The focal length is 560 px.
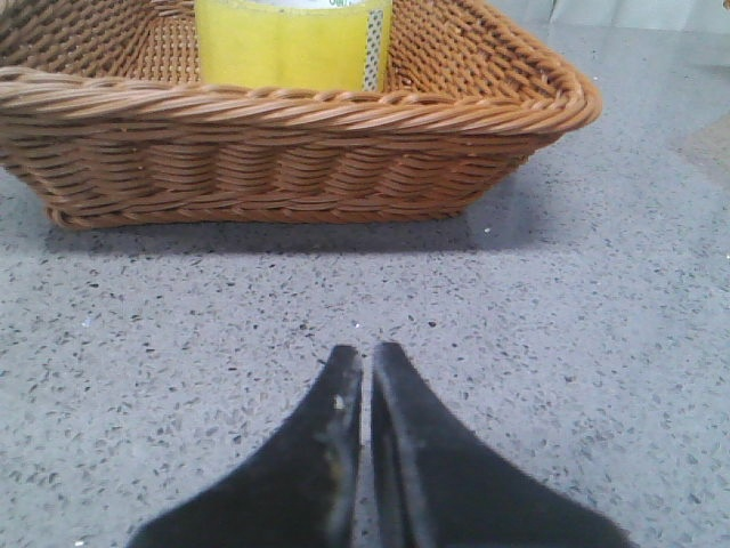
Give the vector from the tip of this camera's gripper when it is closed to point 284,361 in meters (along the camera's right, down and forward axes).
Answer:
(-0.025, 0.001, 0.059)

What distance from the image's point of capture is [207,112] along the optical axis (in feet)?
0.544

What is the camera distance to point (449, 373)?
0.178 metres

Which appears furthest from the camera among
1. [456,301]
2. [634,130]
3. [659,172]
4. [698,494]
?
[634,130]

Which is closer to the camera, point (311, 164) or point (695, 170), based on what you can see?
point (311, 164)

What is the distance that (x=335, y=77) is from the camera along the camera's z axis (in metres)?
0.293

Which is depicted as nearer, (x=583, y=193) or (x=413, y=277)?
(x=413, y=277)

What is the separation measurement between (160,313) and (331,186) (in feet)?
0.243

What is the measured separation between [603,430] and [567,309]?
0.175 feet

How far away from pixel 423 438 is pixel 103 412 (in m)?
0.114

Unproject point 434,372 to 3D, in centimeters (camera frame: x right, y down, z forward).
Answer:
(2.2, 3.8, 17.8)

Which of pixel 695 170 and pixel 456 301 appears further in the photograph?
pixel 695 170

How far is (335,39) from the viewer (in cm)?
28.2

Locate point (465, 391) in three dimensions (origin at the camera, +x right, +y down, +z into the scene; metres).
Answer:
(0.031, 0.043, 0.173)

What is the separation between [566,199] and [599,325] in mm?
95

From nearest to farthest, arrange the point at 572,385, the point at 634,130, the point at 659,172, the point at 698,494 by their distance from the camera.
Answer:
the point at 698,494
the point at 572,385
the point at 659,172
the point at 634,130

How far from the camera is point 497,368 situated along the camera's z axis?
182 mm

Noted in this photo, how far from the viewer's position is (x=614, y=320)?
0.207 metres

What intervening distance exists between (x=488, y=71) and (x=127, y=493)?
0.235 meters

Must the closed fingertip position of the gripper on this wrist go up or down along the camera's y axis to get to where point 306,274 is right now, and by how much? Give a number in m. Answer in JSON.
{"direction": "up", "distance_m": 0.024}

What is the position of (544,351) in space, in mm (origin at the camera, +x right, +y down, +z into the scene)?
(60, 34, 190)

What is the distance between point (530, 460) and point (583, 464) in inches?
0.57

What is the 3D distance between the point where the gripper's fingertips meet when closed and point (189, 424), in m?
0.062

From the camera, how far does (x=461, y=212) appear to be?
0.256 m

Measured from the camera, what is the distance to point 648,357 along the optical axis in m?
0.193

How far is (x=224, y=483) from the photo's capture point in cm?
6.4

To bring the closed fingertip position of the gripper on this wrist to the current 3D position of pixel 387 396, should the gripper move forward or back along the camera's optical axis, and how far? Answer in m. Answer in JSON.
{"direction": "back", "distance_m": 0.028}
